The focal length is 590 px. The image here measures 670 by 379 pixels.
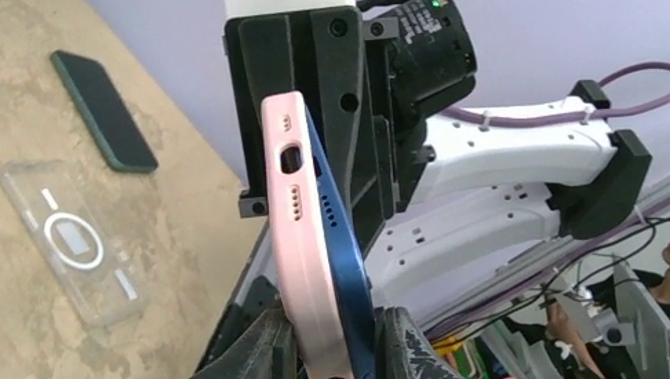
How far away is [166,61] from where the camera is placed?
0.812 meters

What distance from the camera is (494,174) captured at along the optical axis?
17.74 inches

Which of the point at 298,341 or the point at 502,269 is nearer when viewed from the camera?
the point at 298,341

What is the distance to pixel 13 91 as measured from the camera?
55.4cm

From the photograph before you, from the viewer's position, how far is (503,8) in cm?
73.5

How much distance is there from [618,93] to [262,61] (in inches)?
25.82

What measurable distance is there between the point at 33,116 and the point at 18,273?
0.578 ft

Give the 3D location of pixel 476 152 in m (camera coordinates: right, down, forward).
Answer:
(0.104, -0.027, 0.430)

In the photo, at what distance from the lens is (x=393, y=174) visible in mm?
291

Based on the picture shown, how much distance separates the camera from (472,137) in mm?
437

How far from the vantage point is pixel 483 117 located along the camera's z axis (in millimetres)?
449

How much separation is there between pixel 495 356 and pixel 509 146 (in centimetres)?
110.5

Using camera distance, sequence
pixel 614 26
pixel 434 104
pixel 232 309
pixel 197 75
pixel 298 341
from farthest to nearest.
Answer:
pixel 197 75 → pixel 614 26 → pixel 232 309 → pixel 434 104 → pixel 298 341

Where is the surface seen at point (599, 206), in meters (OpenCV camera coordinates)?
(0.228, 0.014, 0.497)

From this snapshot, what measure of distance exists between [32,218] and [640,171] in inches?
19.32

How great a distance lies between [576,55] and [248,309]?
514 millimetres

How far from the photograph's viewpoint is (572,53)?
0.747m

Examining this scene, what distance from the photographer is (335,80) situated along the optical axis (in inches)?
9.96

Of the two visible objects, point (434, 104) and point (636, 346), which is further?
point (636, 346)

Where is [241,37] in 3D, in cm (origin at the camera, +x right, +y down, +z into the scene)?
(-3.9, -6.4, 25.8)

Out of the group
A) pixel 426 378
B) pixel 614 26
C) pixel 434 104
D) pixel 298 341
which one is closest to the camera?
pixel 426 378

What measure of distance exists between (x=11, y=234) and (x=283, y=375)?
16.23 inches

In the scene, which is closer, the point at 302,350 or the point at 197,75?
the point at 302,350
